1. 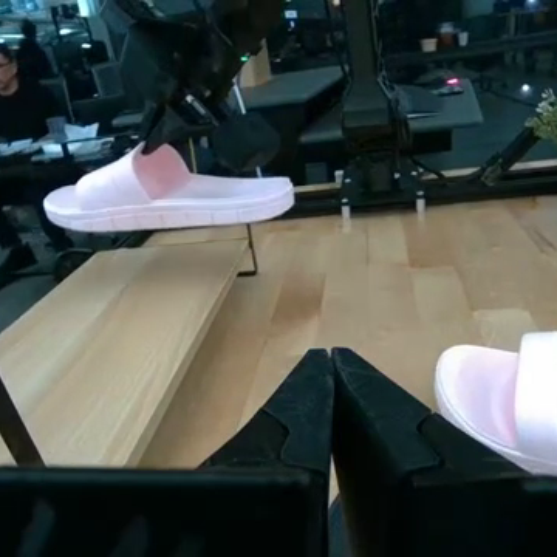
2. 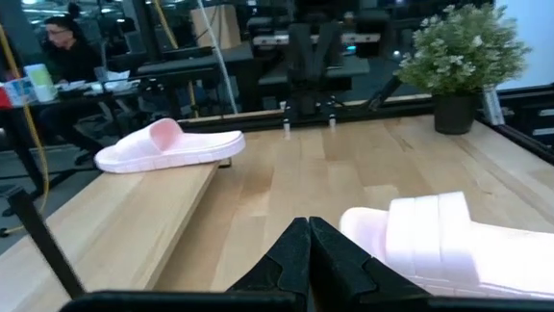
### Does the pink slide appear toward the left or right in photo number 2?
Left.

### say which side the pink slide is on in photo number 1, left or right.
Left.

